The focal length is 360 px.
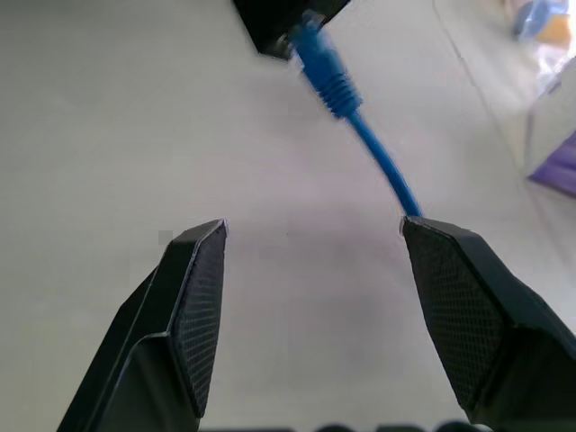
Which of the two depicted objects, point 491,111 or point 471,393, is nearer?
point 471,393

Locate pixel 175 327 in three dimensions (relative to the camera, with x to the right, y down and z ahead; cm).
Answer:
(-1.8, 1.9, 6.0)

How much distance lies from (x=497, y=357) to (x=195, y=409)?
5.6 cm

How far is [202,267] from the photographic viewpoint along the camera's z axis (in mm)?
75

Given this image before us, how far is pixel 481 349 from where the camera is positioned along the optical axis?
0.210ft

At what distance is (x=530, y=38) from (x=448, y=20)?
84 mm

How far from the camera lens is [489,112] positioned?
0.297 metres

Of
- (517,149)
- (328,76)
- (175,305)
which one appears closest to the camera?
(175,305)

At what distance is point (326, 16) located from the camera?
129 mm

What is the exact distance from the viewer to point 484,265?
0.068 meters

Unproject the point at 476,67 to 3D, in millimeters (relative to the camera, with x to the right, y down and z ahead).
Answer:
(182, -139, 330)

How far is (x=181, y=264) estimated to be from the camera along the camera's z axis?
7.1 cm

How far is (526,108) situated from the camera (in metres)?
0.310

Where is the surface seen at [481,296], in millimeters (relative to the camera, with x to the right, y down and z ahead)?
(36, 15, 64)

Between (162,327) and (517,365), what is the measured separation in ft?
0.197

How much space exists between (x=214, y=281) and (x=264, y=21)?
9.5 centimetres

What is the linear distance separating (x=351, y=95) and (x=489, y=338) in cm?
8.9

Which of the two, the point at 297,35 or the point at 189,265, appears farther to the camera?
the point at 297,35

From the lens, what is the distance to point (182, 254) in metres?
0.073

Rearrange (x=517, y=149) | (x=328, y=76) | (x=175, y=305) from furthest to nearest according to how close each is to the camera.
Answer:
1. (x=517, y=149)
2. (x=328, y=76)
3. (x=175, y=305)

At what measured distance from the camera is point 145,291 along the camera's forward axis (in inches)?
2.60
